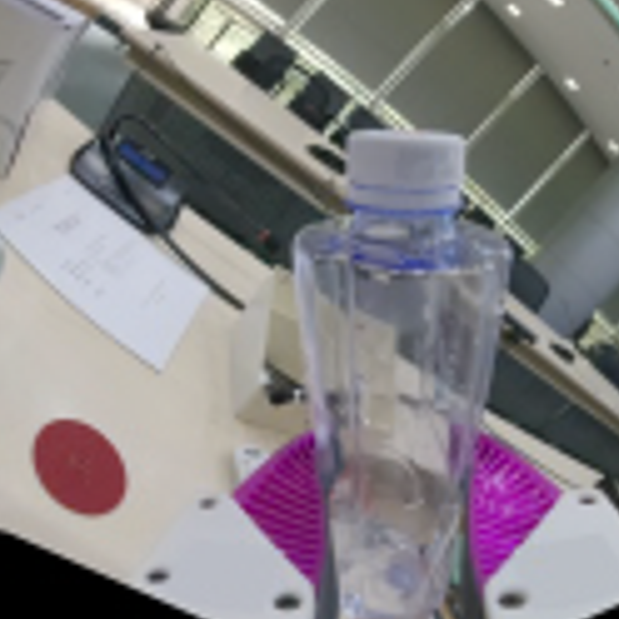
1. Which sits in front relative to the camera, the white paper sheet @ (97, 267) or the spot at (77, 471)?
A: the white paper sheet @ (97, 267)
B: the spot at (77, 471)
B
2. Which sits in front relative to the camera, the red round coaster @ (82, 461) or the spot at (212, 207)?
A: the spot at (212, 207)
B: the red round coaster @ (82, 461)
B
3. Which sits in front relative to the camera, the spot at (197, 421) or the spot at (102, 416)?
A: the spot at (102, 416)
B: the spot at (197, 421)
A
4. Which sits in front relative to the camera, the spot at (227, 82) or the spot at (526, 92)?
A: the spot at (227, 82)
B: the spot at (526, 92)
A
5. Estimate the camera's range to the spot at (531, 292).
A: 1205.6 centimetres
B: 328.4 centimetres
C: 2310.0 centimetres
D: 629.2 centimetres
B
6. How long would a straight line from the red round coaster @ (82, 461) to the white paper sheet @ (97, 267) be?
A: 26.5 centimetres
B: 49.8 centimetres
A
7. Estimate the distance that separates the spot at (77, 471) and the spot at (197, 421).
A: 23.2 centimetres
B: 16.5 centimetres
B
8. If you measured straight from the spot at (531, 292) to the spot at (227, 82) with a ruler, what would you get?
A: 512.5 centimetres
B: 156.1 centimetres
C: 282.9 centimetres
C
